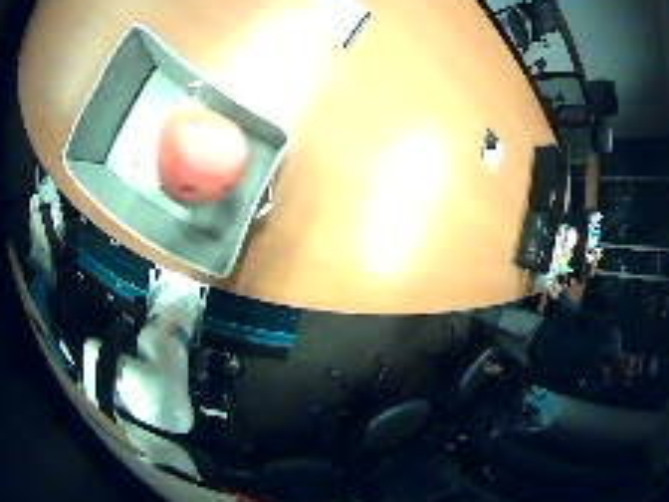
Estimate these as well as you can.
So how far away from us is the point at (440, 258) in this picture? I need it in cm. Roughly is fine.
72 cm
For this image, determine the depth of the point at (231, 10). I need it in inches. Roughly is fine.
12 in
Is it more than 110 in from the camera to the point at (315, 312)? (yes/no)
no
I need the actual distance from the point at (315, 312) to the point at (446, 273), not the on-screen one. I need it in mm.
933 mm
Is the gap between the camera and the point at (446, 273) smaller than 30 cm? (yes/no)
no
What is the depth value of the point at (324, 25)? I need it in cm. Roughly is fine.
37 cm
